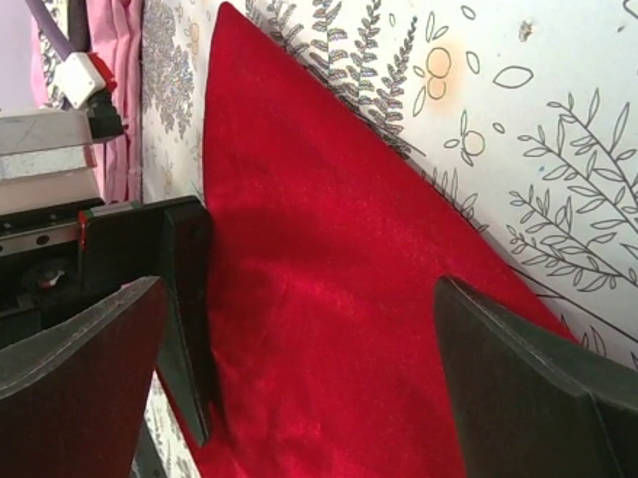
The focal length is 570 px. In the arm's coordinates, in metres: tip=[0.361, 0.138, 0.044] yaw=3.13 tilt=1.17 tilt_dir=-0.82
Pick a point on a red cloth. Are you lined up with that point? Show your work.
Red cloth: pixel (330, 461)
Where the gripper would land if lowered straight down: (397, 274)
Offset right in the image ≈ -0.038 m
Offset up in the image ≈ -0.079 m
Image right, in the arm's axes = (cos(yaw), sin(yaw)) = (cos(3.13), sin(3.13)) = (-1.000, 0.012)
Image up, in the arm's axes = (-sin(yaw), cos(yaw)) = (-0.012, -1.000)
Move = offset right × image right + offset up × image up = -0.038 × (-1.000, 0.012) + (-0.079) × (-0.012, -1.000) = (0.039, 0.079) m
Target = tip + move = (0.361, 0.138) + (0.039, 0.079) = (0.400, 0.217) m
Length of the move = √(0.039² + 0.079²) = 0.088 m
Lined up (within 0.02 m)? 0.088 ≥ 0.02, so no
